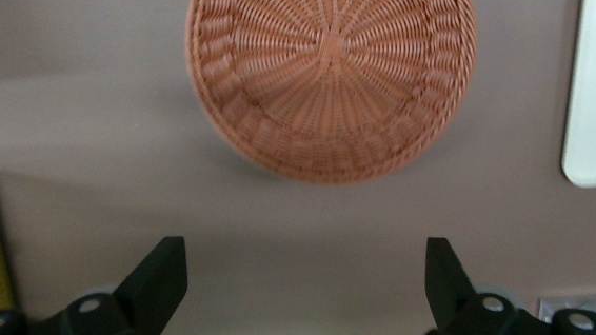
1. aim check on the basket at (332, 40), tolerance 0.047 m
nope
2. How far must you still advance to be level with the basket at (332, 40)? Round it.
0.31 m more.
